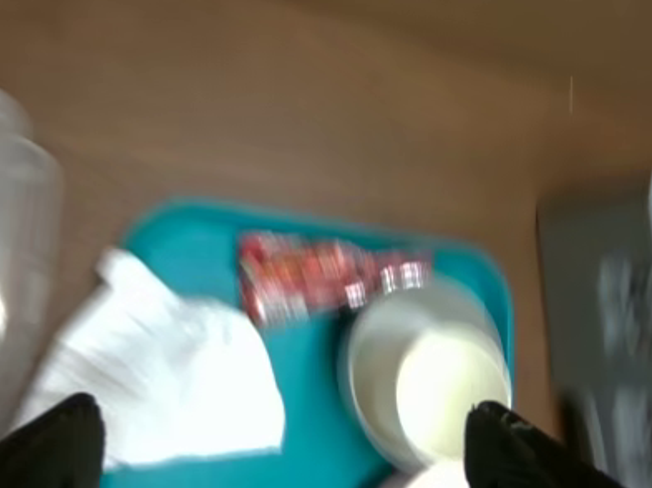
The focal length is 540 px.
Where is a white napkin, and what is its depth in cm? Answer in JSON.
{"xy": [161, 352], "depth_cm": 31.8}
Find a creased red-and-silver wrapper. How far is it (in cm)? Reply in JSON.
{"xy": [306, 276], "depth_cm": 37.3}
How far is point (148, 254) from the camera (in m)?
0.345
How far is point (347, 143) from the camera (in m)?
0.414
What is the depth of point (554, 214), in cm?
44.8
